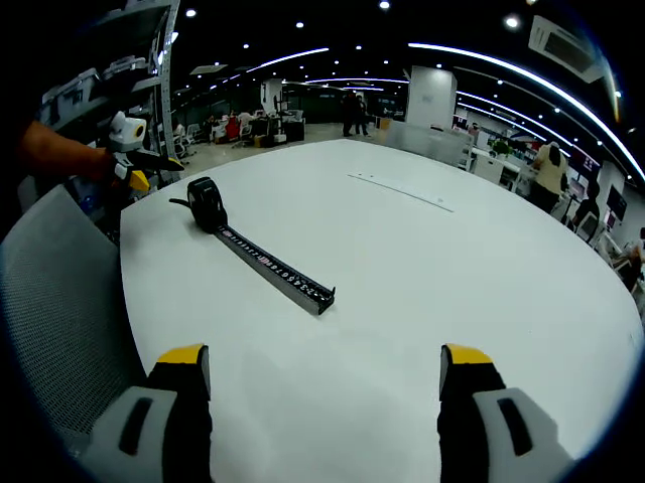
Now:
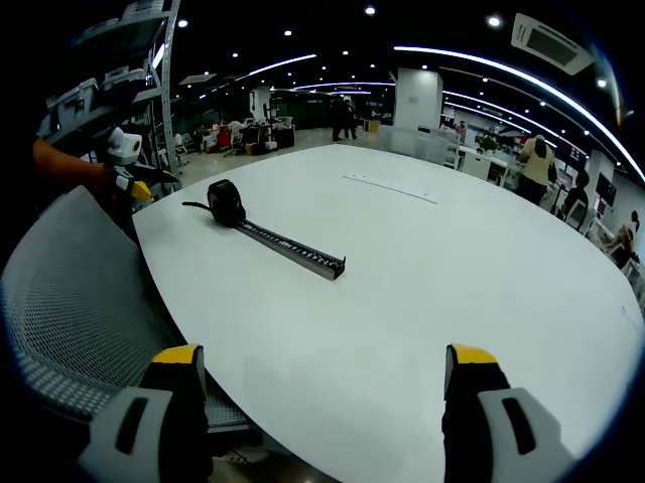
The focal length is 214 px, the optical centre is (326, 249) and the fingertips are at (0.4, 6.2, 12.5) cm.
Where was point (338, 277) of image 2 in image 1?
[323, 311]
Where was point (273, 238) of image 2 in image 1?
[252, 252]
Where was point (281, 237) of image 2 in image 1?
[261, 251]
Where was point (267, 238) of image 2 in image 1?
[246, 251]
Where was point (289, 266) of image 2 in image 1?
[268, 290]
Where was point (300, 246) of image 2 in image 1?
[282, 265]
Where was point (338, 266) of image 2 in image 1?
[324, 299]
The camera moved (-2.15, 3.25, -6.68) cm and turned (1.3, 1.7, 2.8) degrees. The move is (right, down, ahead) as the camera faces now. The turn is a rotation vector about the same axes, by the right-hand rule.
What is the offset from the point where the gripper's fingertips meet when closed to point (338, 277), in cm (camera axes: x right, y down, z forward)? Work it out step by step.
In image 1: (323, 311)
Lens distortion: small
Corrected for the turn = (323, 311) rotated by (-1.3, -1.7, -2.8) degrees = (320, 317)
Disparity in y = 317 − 277 = 40 px
Pixels from centre = 317 − 249 = 68 px
Depth = (focal length × move down − pixels from centre × move ahead) ÷ disparity = (214 × 3.25 − 68 × (-6.68)) ÷ 40 = (695.5 − (-454.24)) ÷ 40 = 1149.74 ÷ 40 = 28.7 cm
Right of the camera = (x − centre x) × depth ÷ focal length = (338 − 326) × 28.7 ÷ 214 = 1.6 cm
Down from the camera = (y − centre y) × depth ÷ focal length = (277 − 249) × 28.7 ÷ 214 = 3.8 cm
From the fingertips = (right, down, depth) − fingertips = (1.6, 3.8, 28.7) − (0.4, 6.2, 12.5) = (1.2, -2.4, 16.2) cm
Is that point where the fingertips would close? no
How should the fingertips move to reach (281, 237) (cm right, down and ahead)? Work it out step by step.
In image 1: (261, 251)
Lens distortion: small
Corrected for the turn = (261, 251) rotated by (-1.3, -1.7, -2.8) degrees = (254, 259)
Disparity in x = 254 − 281 = -27 px
Pixels from centre = 254 − 326 = -72 px
Depth = (focal length × move right − pixels from centre × move ahead) ÷ disparity = (214 × (-2.15) − (-72) × (-6.68)) ÷ (-27) = (-460.1 − 480.96) ÷ (-27) = -941.06 ÷ (-27) = 34.9 cm
Right of the camera = (x − centre x) × depth ÷ focal length = (281 − 326) × 34.9 ÷ 214 = -7.3 cm
Down from the camera = (y − centre y) × depth ÷ focal length = (237 − 249) × 34.9 ÷ 214 = -2.0 cm
From the fingertips = (right, down, depth) − fingertips = (-7.3, -2.0, 34.9) − (0.4, 6.2, 12.5) = (-7.7, -8.2, 22.4) cm
Is that point where the fingertips would close? no
